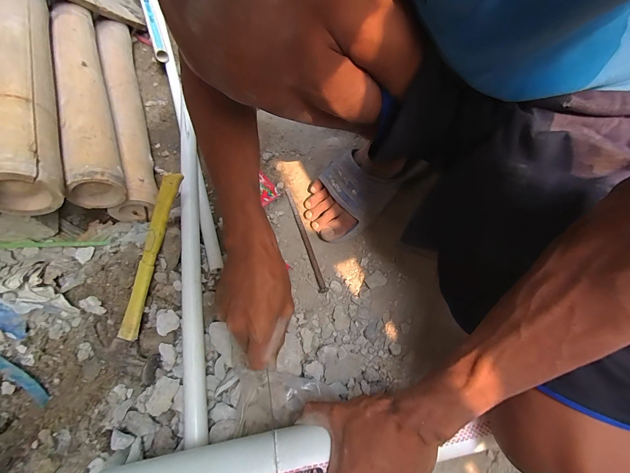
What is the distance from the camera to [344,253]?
1.600 feet

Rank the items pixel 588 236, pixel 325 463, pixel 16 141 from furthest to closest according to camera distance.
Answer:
pixel 16 141, pixel 325 463, pixel 588 236

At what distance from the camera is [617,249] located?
184mm

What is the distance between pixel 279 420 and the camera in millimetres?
364

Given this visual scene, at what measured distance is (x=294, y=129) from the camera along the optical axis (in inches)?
23.38

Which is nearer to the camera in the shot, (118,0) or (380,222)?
(380,222)

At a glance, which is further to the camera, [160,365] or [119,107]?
[119,107]

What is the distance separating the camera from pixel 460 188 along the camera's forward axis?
1.104ft

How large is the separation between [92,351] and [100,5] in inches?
25.80

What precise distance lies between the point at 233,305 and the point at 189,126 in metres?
0.378

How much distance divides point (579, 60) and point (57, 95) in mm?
619

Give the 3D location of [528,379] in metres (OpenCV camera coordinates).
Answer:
(0.159, 0.106, 0.221)

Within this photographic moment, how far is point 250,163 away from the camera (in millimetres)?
333

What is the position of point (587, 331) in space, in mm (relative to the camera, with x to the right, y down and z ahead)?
(177, 62, 192)

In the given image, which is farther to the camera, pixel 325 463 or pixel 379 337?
pixel 379 337

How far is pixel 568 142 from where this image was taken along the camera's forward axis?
271mm

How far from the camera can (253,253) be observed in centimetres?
30.5

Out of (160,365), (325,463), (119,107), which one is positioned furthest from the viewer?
(119,107)

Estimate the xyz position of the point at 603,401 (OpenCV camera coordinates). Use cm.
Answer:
(21.9, 12.5, 22.5)

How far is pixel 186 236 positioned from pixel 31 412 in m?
0.310

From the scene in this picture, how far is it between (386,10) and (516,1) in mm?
69

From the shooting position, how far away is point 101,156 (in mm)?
393

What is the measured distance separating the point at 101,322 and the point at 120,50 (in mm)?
551
